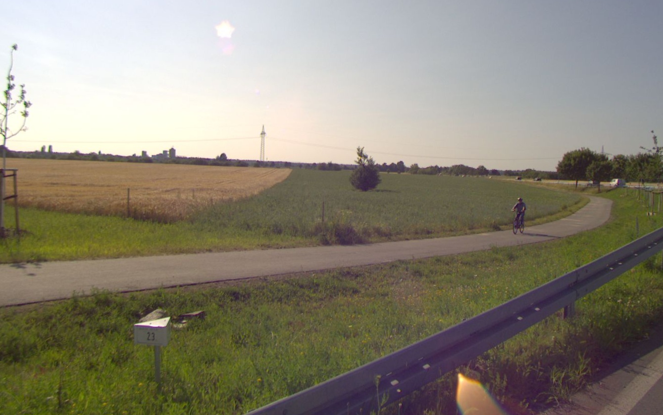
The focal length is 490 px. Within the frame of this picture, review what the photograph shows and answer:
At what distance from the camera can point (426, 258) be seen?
12.7 m

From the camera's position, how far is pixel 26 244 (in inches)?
457

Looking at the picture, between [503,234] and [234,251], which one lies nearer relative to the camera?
[234,251]

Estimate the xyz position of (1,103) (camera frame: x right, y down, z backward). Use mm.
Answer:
(-9125, -2738, -13044)

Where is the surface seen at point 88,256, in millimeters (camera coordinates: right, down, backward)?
(-5168, 987, -10342)

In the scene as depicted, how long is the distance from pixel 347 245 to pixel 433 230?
7.69 m

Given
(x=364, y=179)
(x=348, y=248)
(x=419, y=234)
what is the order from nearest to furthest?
(x=348, y=248)
(x=419, y=234)
(x=364, y=179)

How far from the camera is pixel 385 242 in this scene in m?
17.2

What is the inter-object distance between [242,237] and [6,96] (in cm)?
760

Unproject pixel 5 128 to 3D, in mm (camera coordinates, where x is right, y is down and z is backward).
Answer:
(-8986, -2092, -13047)

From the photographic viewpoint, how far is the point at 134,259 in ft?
34.3

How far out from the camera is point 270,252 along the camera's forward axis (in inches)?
497

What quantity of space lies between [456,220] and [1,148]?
19545 mm

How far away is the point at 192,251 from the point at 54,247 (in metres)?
3.04

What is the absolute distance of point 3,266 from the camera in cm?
878

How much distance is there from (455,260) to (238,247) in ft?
18.9

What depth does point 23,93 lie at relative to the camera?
42.5 feet

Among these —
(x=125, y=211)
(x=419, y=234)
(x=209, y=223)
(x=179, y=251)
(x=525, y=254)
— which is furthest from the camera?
(x=419, y=234)

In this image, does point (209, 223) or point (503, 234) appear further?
point (503, 234)

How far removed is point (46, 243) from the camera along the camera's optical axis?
12.0 metres

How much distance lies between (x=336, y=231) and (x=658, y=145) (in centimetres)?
3251

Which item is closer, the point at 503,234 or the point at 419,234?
the point at 419,234

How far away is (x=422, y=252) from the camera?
47.9 feet
